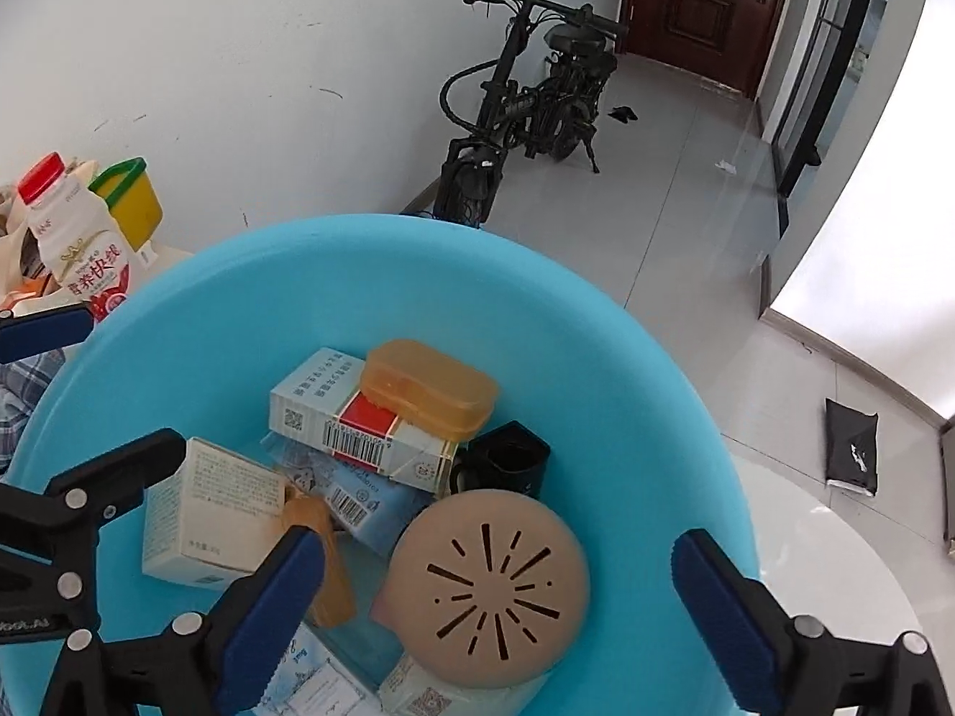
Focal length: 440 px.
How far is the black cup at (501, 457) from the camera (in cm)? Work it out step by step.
True size: about 4.0 cm
Opposite edges: (457, 455), (547, 461)
Size in the image = sqrt((547 - 457)^2 + (461 - 455)^2) = 90 px
Depth = focal length * true size / size in the image = 440 * 4.0 / 90 = 19.6 cm
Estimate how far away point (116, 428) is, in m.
0.162
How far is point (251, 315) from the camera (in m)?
0.194
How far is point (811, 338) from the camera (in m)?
1.204
